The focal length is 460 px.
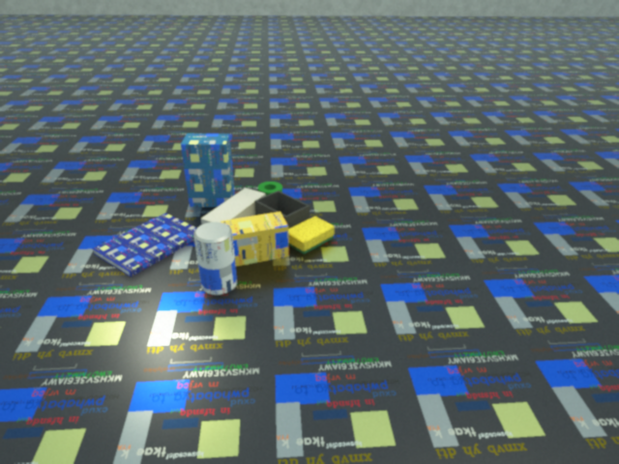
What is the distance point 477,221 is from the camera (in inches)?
42.46

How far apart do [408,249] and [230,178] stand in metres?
0.453

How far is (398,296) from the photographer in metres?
0.849

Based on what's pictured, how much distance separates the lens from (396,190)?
120.6 cm

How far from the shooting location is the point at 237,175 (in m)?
1.271

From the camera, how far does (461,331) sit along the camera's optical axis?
0.775 meters

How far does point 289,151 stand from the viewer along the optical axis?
142.1 centimetres

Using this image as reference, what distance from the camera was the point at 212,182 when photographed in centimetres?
108.3

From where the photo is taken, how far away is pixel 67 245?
0.974 meters

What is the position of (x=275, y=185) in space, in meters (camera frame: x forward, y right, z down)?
(1.182, -0.088, -0.121)

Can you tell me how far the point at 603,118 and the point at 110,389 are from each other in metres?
1.873

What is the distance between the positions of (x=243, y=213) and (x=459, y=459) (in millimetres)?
640

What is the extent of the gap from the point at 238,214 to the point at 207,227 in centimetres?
19.2

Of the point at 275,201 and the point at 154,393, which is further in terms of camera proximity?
the point at 275,201

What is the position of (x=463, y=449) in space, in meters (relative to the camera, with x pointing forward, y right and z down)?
(0.595, 0.200, 0.281)

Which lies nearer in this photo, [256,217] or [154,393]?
[154,393]

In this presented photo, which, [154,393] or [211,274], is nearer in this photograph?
[154,393]
